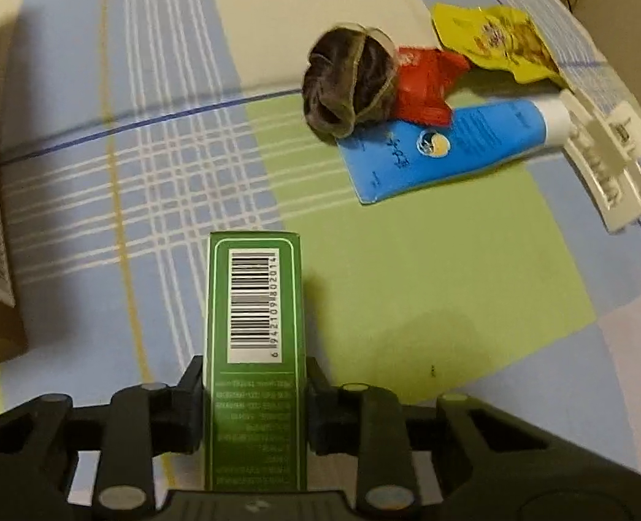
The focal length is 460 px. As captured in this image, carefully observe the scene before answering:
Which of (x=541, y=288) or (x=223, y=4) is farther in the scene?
(x=223, y=4)

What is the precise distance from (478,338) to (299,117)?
140 millimetres

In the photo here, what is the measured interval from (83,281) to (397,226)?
14.6 cm

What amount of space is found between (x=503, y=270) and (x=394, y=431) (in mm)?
152

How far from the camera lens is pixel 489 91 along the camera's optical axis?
0.258 meters

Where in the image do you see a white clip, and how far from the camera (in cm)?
[607, 167], 22.1 cm

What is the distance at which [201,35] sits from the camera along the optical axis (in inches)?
9.57

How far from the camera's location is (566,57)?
11.32 inches

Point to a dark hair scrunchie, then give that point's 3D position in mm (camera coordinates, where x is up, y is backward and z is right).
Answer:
[346,81], at (77, -187, 13)

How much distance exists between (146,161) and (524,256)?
19.5 cm

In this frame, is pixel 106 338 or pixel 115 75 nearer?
pixel 106 338

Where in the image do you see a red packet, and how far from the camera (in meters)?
(422, 81), 0.217 meters

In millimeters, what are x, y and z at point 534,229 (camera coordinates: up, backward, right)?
(16, -224, 114)

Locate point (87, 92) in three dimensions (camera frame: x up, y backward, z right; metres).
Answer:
(0.094, -0.219, -0.127)

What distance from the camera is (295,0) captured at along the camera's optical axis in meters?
0.264

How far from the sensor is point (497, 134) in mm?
225

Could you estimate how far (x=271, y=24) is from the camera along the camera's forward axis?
0.253 metres

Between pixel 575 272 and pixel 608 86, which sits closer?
pixel 575 272

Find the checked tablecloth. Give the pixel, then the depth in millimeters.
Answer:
[422, 285], 204 millimeters

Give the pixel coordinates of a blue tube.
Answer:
(448,146)

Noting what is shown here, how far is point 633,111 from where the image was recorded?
212mm

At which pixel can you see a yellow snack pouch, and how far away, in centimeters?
(495, 42), 25.5 centimeters

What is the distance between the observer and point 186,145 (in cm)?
21.5
